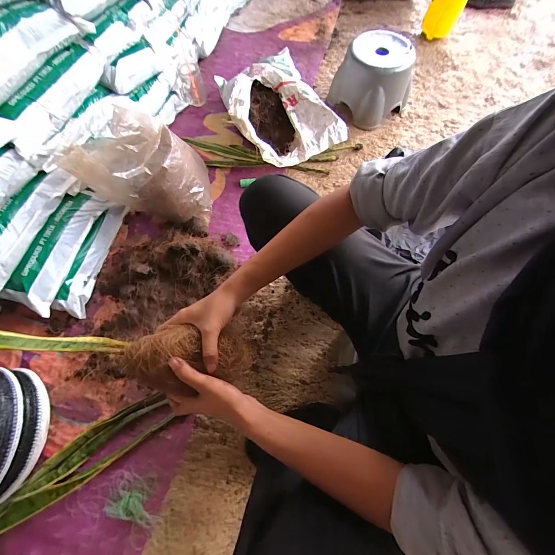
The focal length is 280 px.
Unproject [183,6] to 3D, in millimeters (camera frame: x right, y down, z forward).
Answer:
(-318, -913, 931)

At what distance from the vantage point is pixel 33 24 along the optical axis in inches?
21.17

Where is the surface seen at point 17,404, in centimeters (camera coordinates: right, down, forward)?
(-49.4, 24.2, 52.6)

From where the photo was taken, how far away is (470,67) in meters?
1.071

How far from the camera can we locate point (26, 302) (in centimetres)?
63.1

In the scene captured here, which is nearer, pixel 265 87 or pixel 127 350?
pixel 127 350

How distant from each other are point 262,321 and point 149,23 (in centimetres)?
93.0

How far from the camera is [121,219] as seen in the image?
80.6 centimetres

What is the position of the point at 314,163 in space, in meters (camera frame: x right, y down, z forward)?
(0.119, -0.373, 0.903)

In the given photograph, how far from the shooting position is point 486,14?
116.8cm

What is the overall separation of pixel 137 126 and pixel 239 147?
1.260 feet

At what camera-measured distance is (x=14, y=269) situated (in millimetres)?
608

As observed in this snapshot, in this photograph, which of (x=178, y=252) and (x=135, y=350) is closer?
(x=135, y=350)

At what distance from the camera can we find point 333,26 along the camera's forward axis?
44.76 inches

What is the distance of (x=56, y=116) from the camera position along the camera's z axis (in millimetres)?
618

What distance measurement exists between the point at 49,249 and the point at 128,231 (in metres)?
0.216

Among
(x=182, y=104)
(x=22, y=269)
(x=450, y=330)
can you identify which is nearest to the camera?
(x=450, y=330)

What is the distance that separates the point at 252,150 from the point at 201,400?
812mm

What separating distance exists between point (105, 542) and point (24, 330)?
51.9cm

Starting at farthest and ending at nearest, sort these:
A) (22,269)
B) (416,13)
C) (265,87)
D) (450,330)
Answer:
(416,13)
(265,87)
(22,269)
(450,330)

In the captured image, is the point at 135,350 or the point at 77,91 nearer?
the point at 135,350

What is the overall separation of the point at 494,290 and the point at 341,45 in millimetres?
1284

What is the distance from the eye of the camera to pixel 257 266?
1.223 feet
